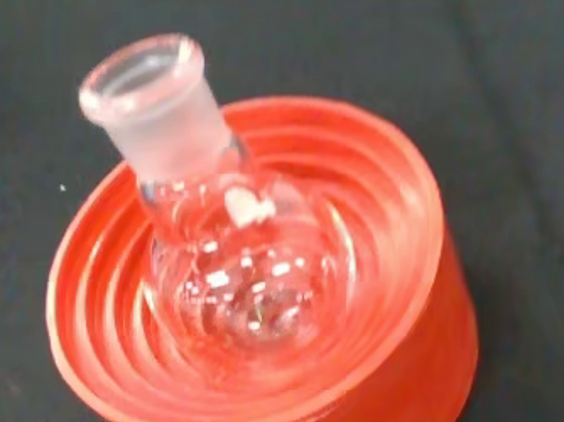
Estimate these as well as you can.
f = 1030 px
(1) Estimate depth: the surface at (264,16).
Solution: Looks like 14 inches.
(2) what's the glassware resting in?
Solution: a red ribbed stand
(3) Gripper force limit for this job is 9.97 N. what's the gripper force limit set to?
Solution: 9.97 N
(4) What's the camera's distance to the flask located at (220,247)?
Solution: It's roughly 9 inches from the lens.
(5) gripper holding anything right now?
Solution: No gripper is visible in the photo, and nothing is seen being held.
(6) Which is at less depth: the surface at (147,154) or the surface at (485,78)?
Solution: I'd say the surface at (147,154).
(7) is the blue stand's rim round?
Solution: round yes, but the stand is red
